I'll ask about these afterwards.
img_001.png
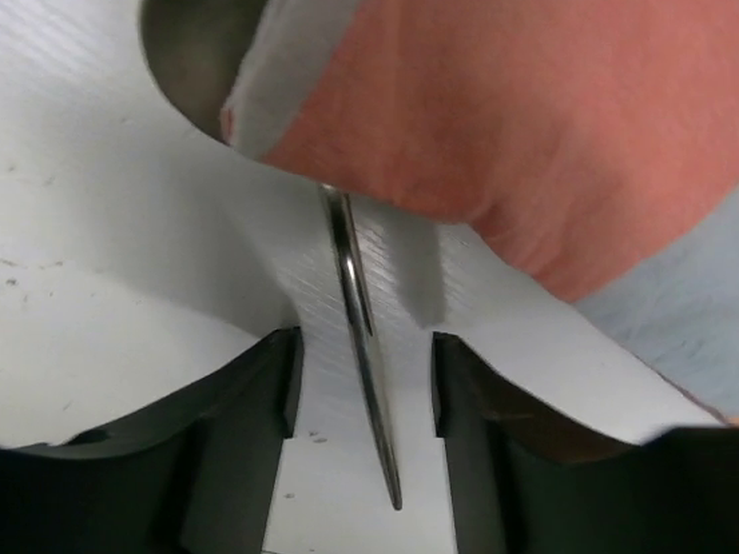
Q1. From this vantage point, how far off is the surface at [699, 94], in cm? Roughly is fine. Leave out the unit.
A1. 10

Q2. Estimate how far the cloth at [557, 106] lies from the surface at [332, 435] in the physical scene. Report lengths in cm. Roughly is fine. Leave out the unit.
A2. 13

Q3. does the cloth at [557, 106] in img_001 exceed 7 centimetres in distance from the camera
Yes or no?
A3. yes

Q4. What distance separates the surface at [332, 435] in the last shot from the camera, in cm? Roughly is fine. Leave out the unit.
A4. 18

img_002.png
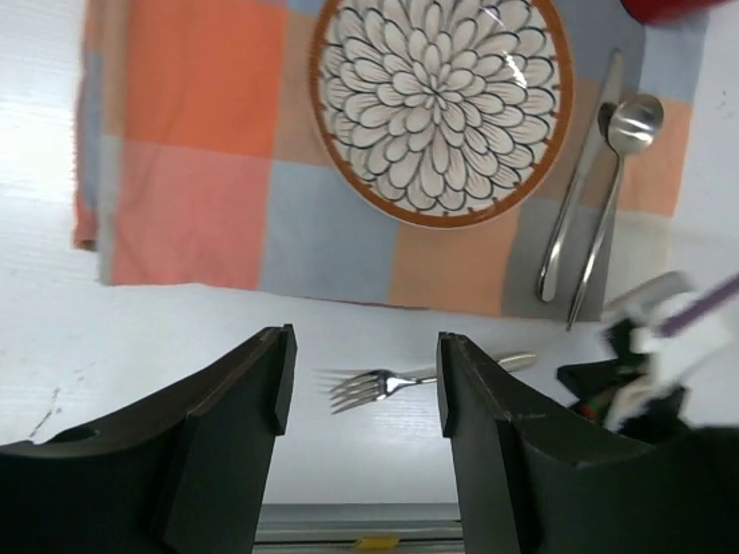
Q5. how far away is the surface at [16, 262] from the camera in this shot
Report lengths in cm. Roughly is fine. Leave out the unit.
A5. 36

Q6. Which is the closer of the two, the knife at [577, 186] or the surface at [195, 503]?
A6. surface at [195, 503]

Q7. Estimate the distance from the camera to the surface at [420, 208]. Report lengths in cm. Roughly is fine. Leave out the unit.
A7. 40

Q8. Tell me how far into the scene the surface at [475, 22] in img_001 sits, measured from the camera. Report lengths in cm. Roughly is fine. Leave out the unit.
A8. 9

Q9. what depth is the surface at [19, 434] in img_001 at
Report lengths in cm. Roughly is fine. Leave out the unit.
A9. 16

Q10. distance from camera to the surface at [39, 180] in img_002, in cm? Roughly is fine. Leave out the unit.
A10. 36

